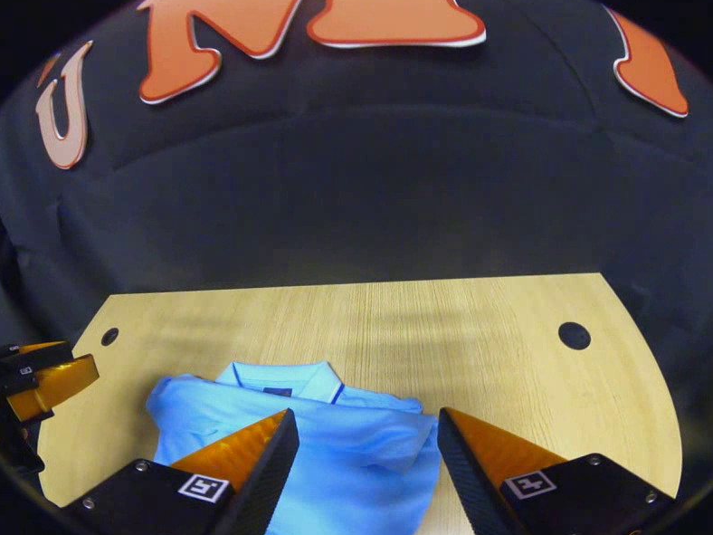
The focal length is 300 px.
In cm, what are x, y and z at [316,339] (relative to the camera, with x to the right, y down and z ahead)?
(-5.5, 11.0, 38.1)

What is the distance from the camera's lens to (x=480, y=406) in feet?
0.852

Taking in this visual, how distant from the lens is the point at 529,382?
0.270m

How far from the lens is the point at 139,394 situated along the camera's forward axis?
0.309 metres

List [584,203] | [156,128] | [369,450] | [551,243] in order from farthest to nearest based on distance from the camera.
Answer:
1. [551,243]
2. [584,203]
3. [156,128]
4. [369,450]

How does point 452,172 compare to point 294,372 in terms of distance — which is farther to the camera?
point 294,372

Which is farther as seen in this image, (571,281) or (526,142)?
(571,281)

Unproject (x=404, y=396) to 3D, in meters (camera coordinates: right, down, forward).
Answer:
(0.054, 0.161, 0.289)

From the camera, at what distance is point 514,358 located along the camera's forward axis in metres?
0.304

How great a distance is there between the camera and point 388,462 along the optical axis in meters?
0.203

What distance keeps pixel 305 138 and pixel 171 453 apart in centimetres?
43.8

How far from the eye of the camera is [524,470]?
0.065m

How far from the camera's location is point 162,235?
397mm

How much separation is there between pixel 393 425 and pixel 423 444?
0.120 feet

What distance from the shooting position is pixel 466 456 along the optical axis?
85 millimetres

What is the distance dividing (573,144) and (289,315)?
1.531 feet

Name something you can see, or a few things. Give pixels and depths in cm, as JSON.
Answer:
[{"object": "table", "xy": [469, 321], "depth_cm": 36.7}]

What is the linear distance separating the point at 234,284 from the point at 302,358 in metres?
0.221
